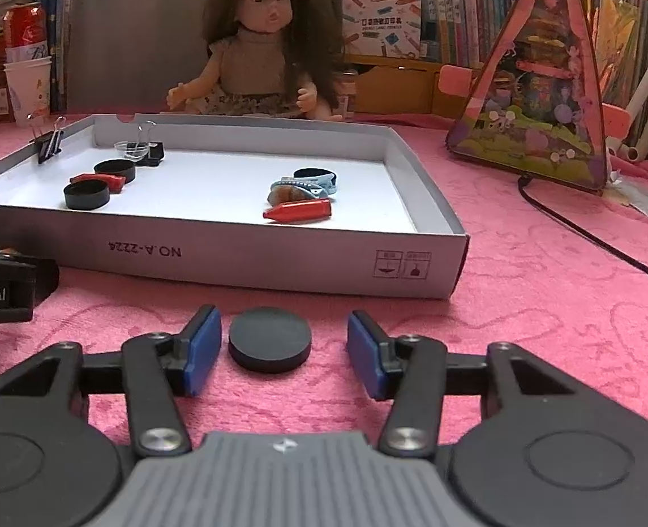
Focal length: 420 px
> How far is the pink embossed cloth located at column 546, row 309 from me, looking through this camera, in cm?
That's 20.3 cm.
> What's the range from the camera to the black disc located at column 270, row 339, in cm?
15.3 cm.
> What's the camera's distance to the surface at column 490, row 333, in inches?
The camera is 7.3 in from the surface at column 490, row 333.
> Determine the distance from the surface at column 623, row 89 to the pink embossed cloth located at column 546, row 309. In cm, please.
They're about 58.0 cm apart.
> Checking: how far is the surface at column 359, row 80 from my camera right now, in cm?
That's 55.4 cm.
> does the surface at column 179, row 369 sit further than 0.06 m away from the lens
yes
